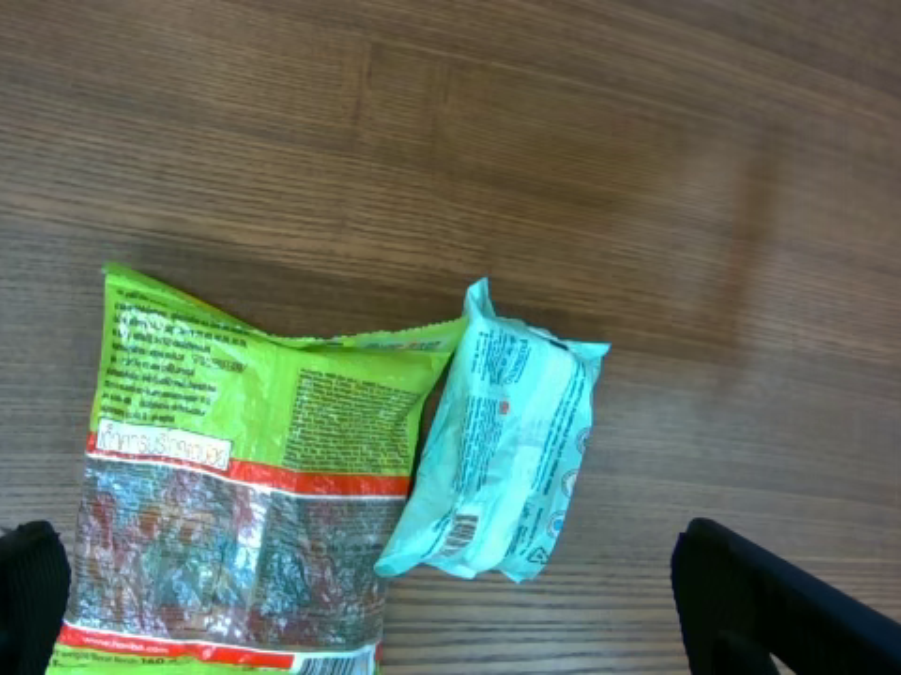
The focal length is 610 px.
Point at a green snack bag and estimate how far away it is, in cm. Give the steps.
Position in the image: (252, 430)
Opposite edges: (86, 470), (399, 515)
Apparent size = sqrt((399 - 86)^2 + (515 - 470)^2) = 316 px
Physical size ≈ 12.2 cm
Depth = focal length * physical size / apparent size = 610 * 12.2 / 316 = 23.6 cm
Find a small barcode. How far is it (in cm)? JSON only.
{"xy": [466, 522], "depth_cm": 24.5}
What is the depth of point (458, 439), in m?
0.245
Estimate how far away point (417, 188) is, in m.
0.273
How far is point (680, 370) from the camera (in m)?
0.315
